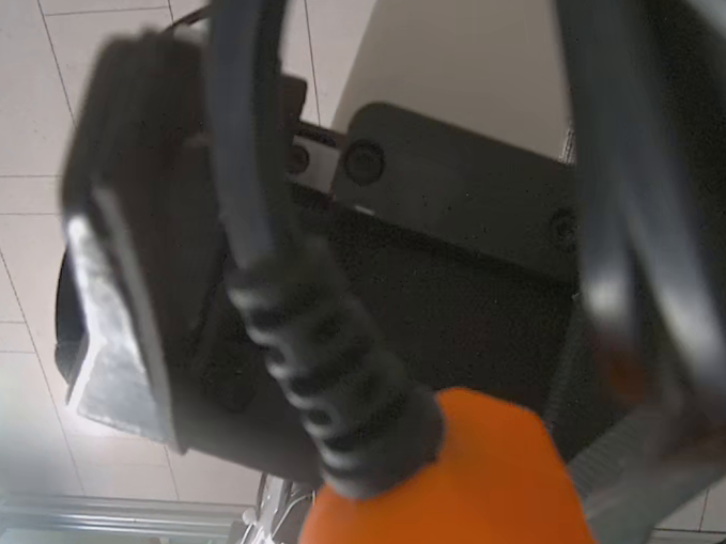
(1) Does point x=49, y=100 lie beyond 14 in of the camera?
Solution: Yes
(2) From where this photo was taken, how far away is point x=2, y=208 (inches)?
Solution: 29.4 in
(3) How far from the camera would you say point x=6, y=260 is (inches)?
Solution: 30.5 in
(4) Along the viewing direction, how far away is point x=11, y=144 (inches)?
Solution: 28.0 in
(5) I'd like to know the distance between point x=11, y=144 and point x=49, y=100. (Unit: inches)
Solution: 2.6 in
